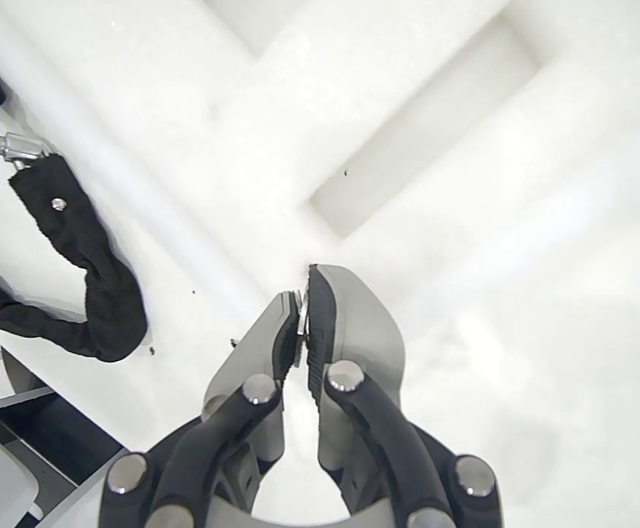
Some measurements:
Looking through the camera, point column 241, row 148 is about 145 mm away.
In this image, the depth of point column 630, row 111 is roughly 106 mm.
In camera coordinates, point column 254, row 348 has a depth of 97 mm.
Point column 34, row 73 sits 196 mm from the camera.
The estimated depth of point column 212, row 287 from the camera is 216 mm.
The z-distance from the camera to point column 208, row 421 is 75 mm.
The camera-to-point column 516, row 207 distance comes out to 124 mm.
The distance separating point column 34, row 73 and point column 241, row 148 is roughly 156 mm.
